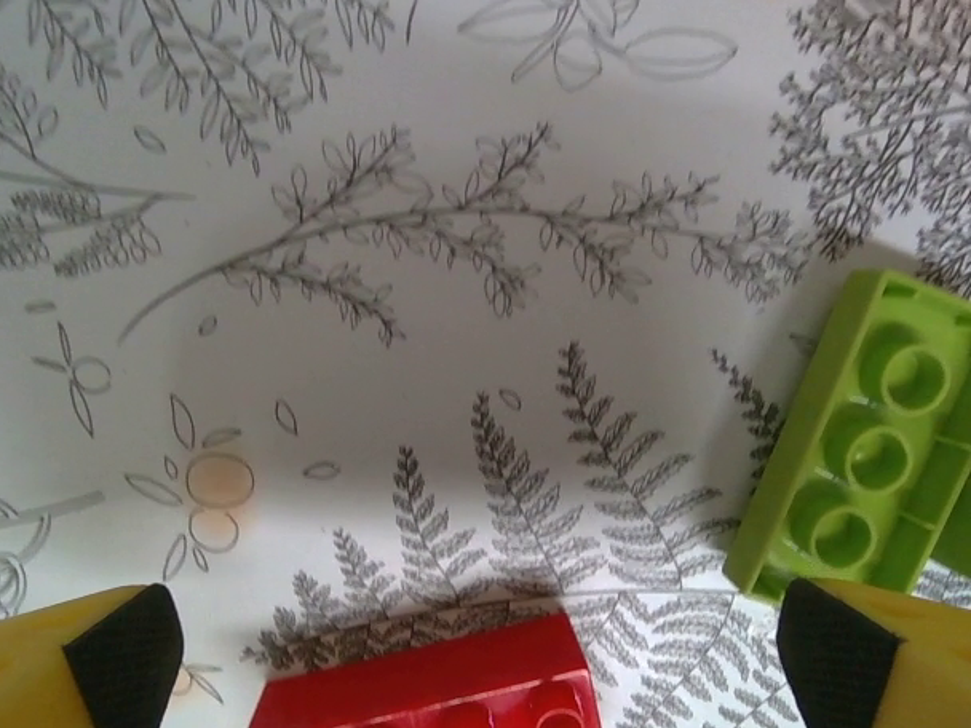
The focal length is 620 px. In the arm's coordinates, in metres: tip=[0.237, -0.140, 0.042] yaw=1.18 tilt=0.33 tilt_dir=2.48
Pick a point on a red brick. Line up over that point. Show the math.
Red brick: at (430, 709)
Where the gripper would land: (462, 536)
Gap right in the image ≈ -0.007 m
Gap up in the image ≈ -0.026 m
Image right, in the arm's axes = (cos(yaw), sin(yaw)) = (cos(1.18), sin(1.18)) = (0.381, 0.925)
Image up, in the arm's axes = (-sin(yaw), cos(yaw)) = (-0.925, 0.381)
Move = gap right × image right + gap up × image up = -0.007 × (0.381, 0.925) + (-0.026) × (-0.925, 0.381) = (0.021, -0.016) m
Goal = tip + move = (0.237, -0.140) + (0.021, -0.016) = (0.258, -0.156) m
Length of the move = √(0.021² + (-0.016)²) = 0.026 m
Lined up before the move (within 0.02 m)? 0.026 ≥ 0.02, so no
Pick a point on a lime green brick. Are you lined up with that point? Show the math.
Lime green brick: at (867, 455)
Where the gripper would land: (462, 536)
Gap right in the image ≈ 0.075 m
Gap up in the image ≈ 0.017 m
Image right, in the arm's axes = (cos(yaw), sin(yaw)) = (cos(1.18), sin(1.18)) = (0.381, 0.925)
Image up, in the arm's axes = (-sin(yaw), cos(yaw)) = (-0.925, 0.381)
Move = gap right × image right + gap up × image up = 0.075 × (0.381, 0.925) + 0.017 × (-0.925, 0.381) = (0.013, 0.076) m
Goal = tip + move = (0.237, -0.140) + (0.013, 0.076) = (0.250, -0.064) m
Length of the move = √(0.013² + 0.076²) = 0.077 m
Lined up (within 0.02 m)? 0.077 ≥ 0.02, so no
